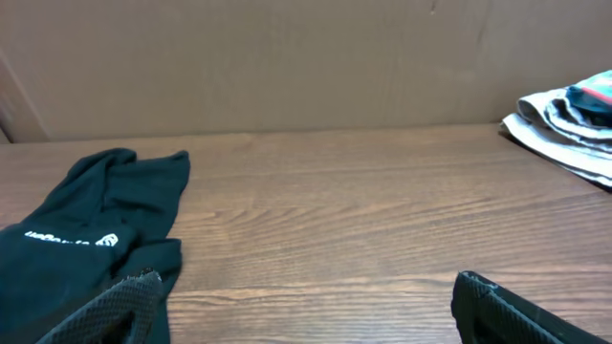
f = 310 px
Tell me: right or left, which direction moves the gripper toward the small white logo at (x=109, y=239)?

Left

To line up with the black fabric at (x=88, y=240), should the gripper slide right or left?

Left

